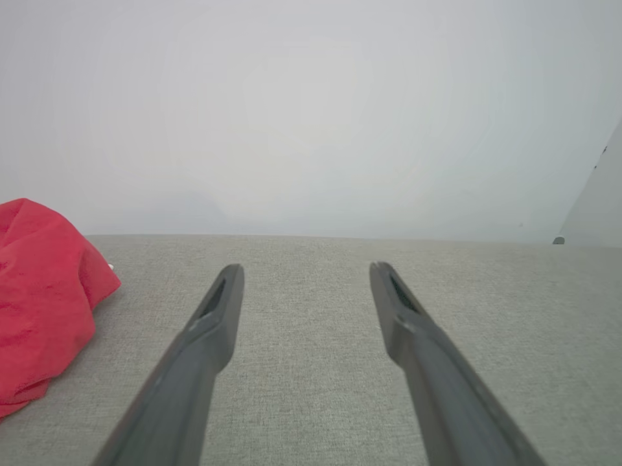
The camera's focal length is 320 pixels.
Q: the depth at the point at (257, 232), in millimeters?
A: I'd estimate 606 millimeters.
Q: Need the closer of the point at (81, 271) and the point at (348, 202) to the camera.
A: That would be the point at (81, 271).
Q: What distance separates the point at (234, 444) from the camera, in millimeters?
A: Around 207 millimeters.
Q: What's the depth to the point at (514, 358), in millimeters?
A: Looks like 281 millimeters.
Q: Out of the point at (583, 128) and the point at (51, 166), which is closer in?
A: the point at (51, 166)
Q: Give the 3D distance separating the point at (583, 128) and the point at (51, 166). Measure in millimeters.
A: The distance is about 940 millimeters.
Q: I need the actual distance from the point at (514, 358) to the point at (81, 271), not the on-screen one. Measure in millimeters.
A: I'd say 371 millimeters.
